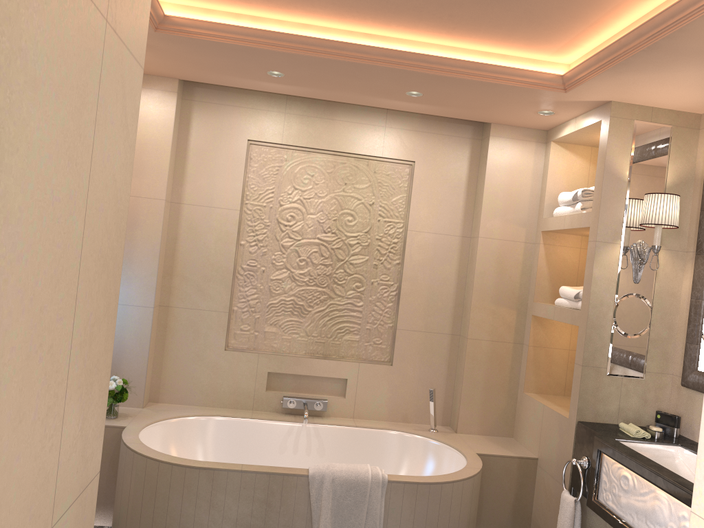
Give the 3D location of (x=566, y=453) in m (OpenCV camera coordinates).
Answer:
(1.12, 0.99, 3.18)

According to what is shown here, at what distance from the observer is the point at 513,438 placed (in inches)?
151

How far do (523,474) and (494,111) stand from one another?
2.10 metres

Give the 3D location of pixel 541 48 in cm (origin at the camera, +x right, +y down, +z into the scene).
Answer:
(90, -103, 291)

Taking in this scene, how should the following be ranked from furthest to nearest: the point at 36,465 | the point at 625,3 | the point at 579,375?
the point at 579,375
the point at 625,3
the point at 36,465

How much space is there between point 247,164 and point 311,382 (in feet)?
4.73

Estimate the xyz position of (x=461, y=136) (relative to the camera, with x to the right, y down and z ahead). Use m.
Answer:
(0.71, -0.83, 3.95)

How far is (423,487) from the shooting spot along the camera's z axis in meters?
2.88

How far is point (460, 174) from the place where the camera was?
396 cm

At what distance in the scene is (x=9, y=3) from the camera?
507mm

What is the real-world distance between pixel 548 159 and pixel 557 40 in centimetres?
111

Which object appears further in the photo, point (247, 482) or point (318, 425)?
point (318, 425)

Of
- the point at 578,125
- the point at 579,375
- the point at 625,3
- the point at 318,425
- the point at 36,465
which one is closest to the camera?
the point at 36,465

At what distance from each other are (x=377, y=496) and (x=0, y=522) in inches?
94.5

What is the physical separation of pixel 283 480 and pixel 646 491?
1542 mm

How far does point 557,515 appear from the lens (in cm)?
319

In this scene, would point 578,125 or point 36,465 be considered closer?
point 36,465

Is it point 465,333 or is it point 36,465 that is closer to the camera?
point 36,465

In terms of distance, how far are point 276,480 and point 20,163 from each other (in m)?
2.49

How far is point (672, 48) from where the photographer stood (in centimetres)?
237

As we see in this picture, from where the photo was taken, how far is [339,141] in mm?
3864

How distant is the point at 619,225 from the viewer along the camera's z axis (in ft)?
10.2

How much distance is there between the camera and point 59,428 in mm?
745
